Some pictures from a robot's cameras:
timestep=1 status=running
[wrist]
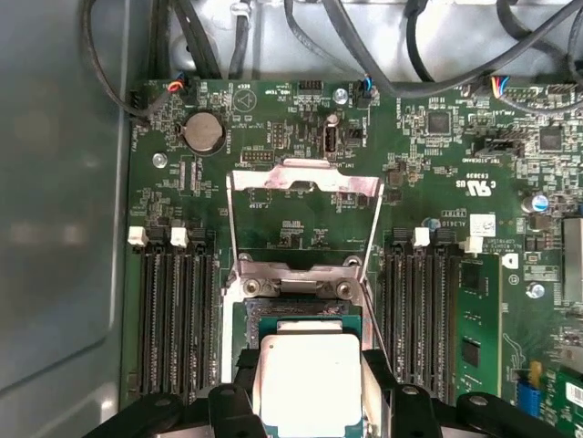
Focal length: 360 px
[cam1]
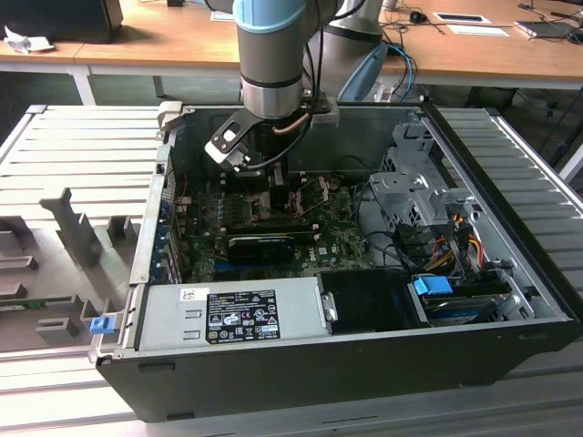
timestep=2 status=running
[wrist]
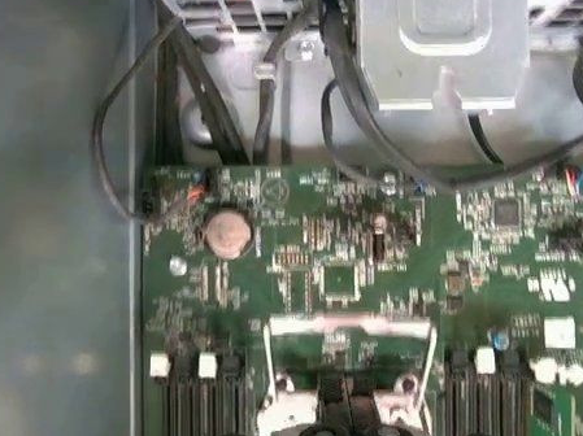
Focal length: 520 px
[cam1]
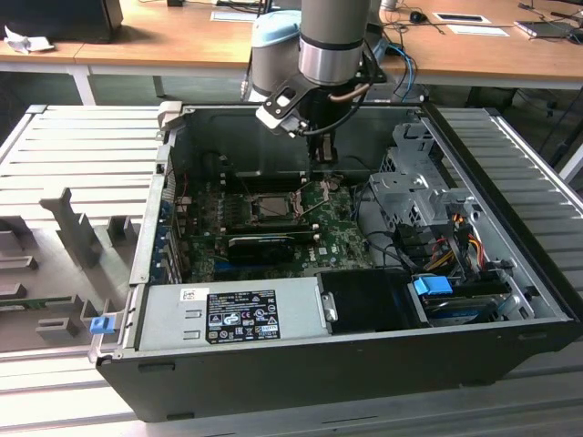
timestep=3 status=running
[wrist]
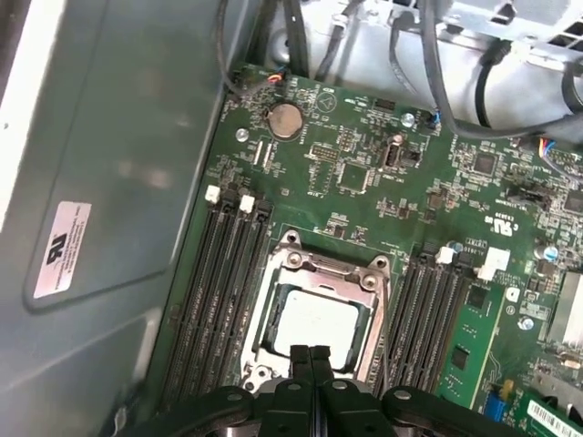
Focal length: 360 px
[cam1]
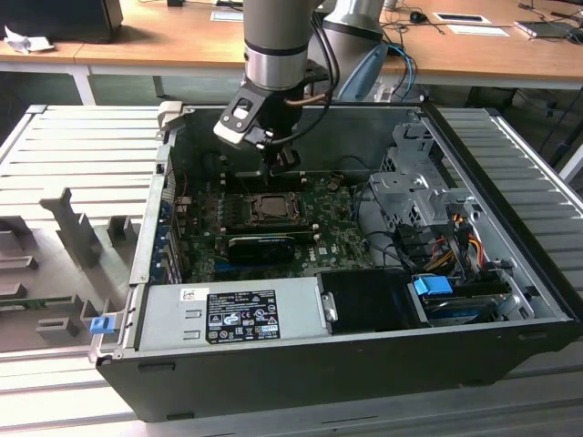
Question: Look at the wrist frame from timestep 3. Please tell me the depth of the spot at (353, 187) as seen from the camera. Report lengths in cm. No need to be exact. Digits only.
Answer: 22

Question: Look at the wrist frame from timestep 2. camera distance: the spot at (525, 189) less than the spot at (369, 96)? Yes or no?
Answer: No

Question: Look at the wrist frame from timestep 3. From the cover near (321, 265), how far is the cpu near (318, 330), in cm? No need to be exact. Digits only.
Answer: 4

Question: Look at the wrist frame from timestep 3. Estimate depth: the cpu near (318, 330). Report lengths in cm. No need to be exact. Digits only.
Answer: 21

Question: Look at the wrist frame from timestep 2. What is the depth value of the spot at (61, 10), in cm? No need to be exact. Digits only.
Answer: 17

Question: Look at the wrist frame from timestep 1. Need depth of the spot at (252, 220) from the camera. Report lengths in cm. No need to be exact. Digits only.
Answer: 19

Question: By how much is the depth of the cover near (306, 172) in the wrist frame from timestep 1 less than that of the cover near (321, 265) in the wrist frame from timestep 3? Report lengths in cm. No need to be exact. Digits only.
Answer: 3

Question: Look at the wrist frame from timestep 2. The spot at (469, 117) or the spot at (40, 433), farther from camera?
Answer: spot at (469, 117)

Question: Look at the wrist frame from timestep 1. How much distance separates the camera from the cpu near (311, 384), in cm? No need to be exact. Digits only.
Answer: 15

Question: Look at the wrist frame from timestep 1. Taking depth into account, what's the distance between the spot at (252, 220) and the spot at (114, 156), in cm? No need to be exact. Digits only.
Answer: 8

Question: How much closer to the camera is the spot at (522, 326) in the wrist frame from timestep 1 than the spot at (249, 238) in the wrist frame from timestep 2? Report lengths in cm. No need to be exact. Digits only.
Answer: 4

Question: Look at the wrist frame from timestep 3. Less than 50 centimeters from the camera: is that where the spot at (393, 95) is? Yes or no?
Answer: Yes

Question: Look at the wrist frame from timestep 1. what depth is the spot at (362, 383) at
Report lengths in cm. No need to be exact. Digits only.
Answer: 15

